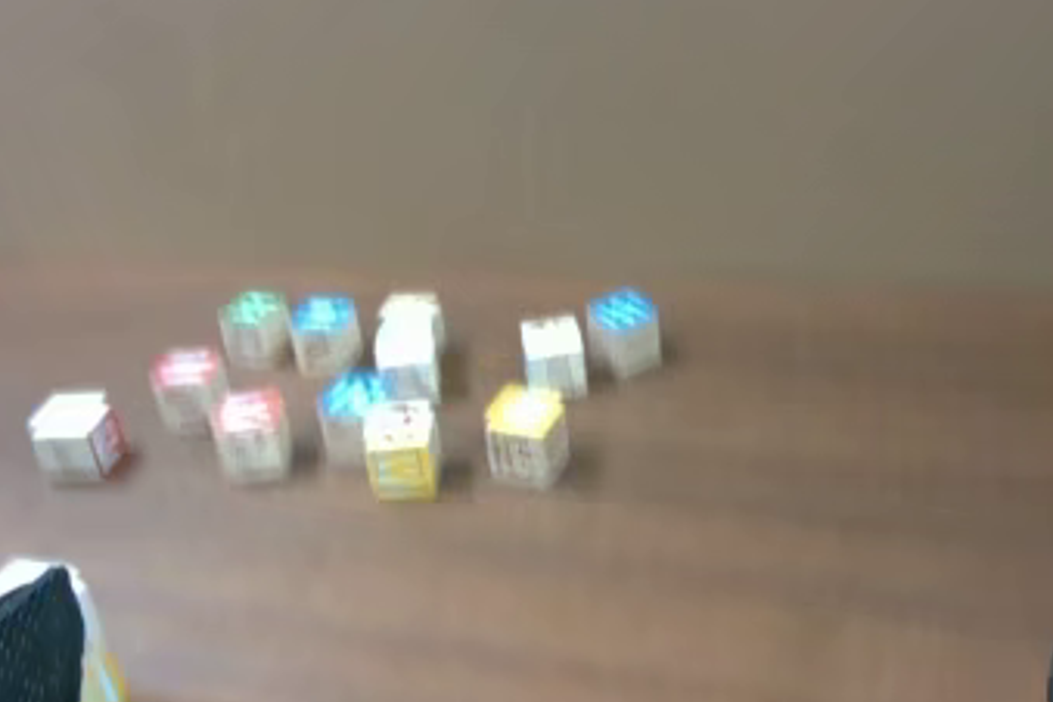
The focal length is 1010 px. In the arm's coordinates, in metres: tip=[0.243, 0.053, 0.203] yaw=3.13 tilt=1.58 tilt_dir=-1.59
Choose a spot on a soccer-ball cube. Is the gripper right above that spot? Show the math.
Soccer-ball cube: pixel (526, 411)
Spot straight below the gripper: below the picture
Error right in the picture ≈ -0.036 m
Error up in the picture ≈ 0.334 m
Picture right, in the arm's axes = (cos(yaw), sin(yaw)) = (cos(3.13), sin(3.13)) = (-1.000, 0.012)
Picture up, in the arm's axes = (-sin(yaw), cos(yaw)) = (-0.012, -1.000)
Move = error right · picture right + error up · picture up = -0.036 · (-1.000, 0.012) + 0.334 · (-0.012, -1.000) = (0.032, -0.334) m
Goal = tip + move = (0.243, 0.053) + (0.032, -0.334) = (0.275, -0.281) m
Length of the move = √(0.032² + (-0.334)²) = 0.336 m
Lined up (within 0.02 m)? 0.336 ≥ 0.02, so no
